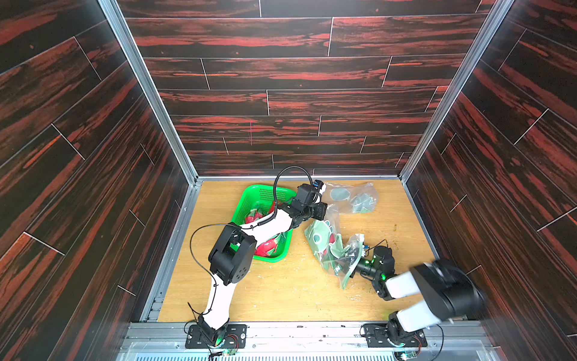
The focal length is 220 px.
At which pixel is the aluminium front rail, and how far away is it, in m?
(296, 341), 0.749 m
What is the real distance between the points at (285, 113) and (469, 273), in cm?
94.6
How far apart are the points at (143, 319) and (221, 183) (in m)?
0.706
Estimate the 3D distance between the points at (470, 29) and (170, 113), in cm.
115.1
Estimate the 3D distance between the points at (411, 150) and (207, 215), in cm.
108.5
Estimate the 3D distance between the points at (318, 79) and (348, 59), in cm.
12.1
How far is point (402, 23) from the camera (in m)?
0.718
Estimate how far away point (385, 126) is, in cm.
100.9
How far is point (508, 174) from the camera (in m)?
0.665
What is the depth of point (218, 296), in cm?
58.2
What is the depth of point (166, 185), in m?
1.010
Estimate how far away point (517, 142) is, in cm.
63.6
